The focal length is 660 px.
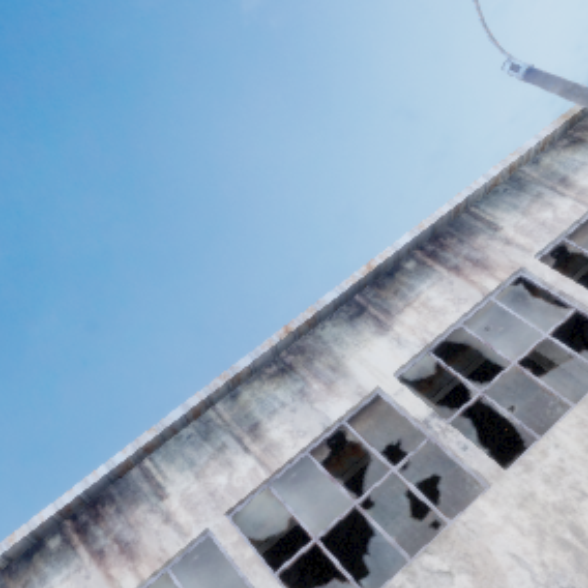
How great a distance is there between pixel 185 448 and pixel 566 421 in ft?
22.3

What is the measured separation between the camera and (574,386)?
1599 cm

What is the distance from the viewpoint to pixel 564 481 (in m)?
11.4

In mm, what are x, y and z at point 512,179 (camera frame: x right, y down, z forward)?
(4927, -2630, 15851)

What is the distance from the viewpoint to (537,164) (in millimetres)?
16040

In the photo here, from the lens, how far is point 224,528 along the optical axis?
449 inches

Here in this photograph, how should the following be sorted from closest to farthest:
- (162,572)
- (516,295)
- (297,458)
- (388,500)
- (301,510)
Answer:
(162,572)
(297,458)
(301,510)
(516,295)
(388,500)

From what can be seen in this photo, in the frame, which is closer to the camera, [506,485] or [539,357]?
[506,485]

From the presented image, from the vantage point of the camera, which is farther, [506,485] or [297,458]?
[297,458]

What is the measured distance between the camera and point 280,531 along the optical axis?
14305 millimetres

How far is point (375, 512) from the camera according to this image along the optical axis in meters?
24.5

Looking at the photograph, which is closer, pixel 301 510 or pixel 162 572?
pixel 162 572

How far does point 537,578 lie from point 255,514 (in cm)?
870

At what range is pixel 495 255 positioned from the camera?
47.5ft

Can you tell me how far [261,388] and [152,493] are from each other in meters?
2.89

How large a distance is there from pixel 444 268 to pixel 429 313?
49.1 inches

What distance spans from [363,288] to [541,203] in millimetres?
4489

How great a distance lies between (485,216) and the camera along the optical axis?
15230mm

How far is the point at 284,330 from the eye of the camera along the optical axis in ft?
43.9

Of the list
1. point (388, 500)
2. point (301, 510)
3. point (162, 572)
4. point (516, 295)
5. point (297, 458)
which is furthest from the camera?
point (388, 500)

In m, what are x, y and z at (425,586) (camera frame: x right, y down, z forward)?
(1.98, 4.56, 10.54)

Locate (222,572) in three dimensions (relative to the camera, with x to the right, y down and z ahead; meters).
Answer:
(-1.56, 5.85, 13.78)

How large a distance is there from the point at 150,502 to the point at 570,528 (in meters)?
7.00
